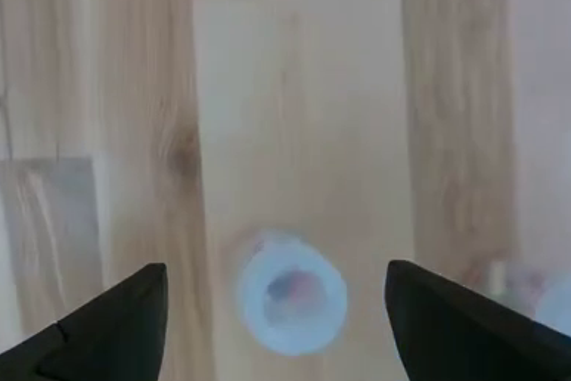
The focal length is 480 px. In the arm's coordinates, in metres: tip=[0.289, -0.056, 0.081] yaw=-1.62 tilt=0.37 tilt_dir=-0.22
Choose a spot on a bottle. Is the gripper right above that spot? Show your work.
Bottle: at (291, 293)
Where the gripper would land: (244, 251)
Offset right in the picture ≈ 0.020 m
Offset up in the picture ≈ -0.018 m
Picture right, in the arm's axes = (cos(yaw), sin(yaw)) = (cos(-1.62), sin(-1.62)) = (-0.049, -0.999)
Picture up, in the arm's axes = (-sin(yaw), cos(yaw)) = (0.999, -0.049)
Move = offset right × picture right + offset up × picture up = 0.020 × (-0.049, -0.999) + (-0.018) × (0.999, -0.049) = (-0.019, -0.019) m
Target = tip + move = (0.289, -0.056) + (-0.019, -0.019) = (0.270, -0.075) m
Length of the move = √((-0.019)² + (-0.019)²) = 0.027 m
Lined up (within 0.02 m)? 0.027 ≥ 0.02, so no
